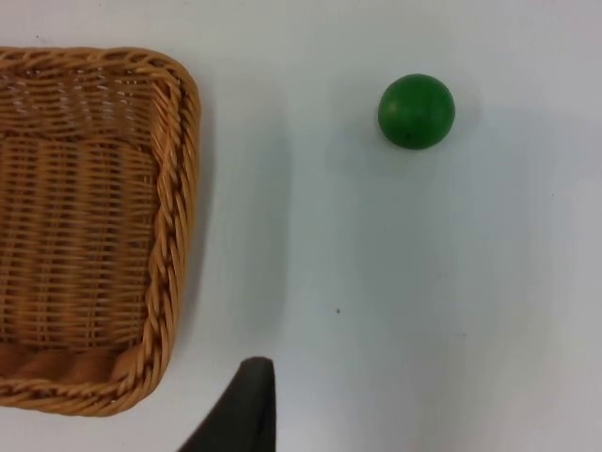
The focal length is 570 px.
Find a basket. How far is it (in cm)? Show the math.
Position in the image: (174, 235)
Edges: (100, 49), (100, 416)
Apparent size = 416 - 49 = 367 px
Real size ≈ 19.6 cm
Distance from the camera = focal length × real size / apparent size = 570 × 19.6 / 367 = 30.4 cm
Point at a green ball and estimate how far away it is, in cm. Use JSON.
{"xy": [415, 111], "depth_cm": 33.1}
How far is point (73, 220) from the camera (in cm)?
34.5
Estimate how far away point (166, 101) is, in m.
0.318
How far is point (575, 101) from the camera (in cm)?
36.4
